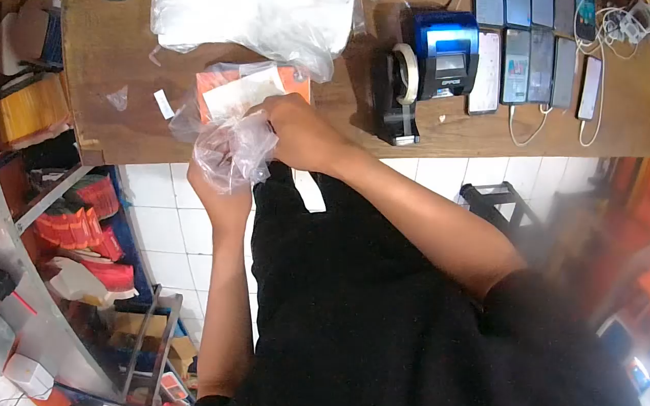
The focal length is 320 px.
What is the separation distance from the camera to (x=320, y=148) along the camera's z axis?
330 mm

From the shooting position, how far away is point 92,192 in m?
1.136

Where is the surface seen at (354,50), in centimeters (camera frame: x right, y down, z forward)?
(5.3, -26.0, 49.6)

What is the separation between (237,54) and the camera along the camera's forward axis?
0.476 metres

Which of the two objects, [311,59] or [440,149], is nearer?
[311,59]

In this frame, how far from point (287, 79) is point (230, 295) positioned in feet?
1.025

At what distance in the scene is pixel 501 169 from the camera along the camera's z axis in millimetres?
1654

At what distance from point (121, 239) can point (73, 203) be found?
1.164 ft

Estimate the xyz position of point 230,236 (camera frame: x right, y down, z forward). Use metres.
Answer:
(-0.120, 0.045, 0.390)

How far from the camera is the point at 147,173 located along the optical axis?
166.8 centimetres

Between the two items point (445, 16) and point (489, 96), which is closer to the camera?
point (445, 16)

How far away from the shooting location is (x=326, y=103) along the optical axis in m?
0.530

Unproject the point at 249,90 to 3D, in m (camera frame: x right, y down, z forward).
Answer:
(-0.100, -0.147, 0.387)

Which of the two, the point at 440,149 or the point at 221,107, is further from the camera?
the point at 440,149

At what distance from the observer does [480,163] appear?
1.611 meters

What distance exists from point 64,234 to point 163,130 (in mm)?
927

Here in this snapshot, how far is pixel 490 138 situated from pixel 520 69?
16.7cm

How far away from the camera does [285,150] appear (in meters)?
0.344

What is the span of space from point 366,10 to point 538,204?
2.079m

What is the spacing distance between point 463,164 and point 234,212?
1484 mm

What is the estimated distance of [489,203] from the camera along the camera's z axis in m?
1.619
